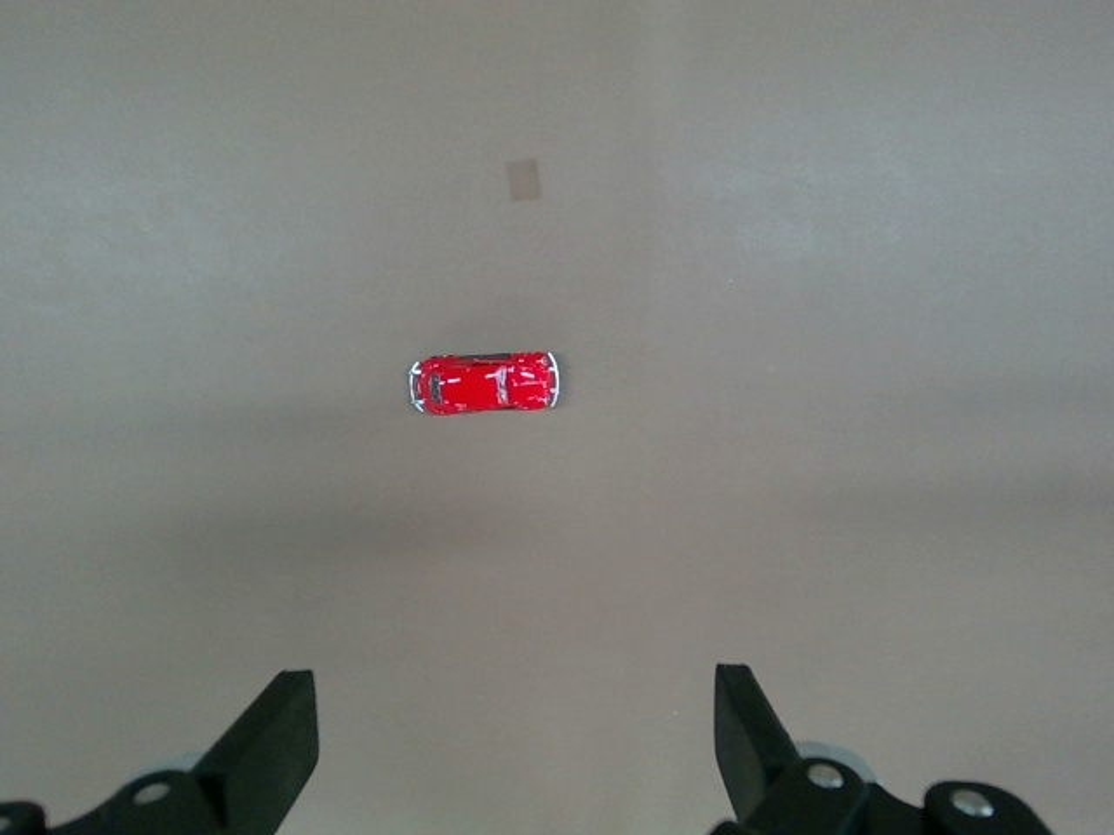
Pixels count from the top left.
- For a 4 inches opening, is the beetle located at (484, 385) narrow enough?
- Yes.
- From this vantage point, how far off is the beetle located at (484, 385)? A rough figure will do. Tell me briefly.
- Somewhere near 20 inches.
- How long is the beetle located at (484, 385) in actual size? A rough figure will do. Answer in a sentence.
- That's around 5 inches.
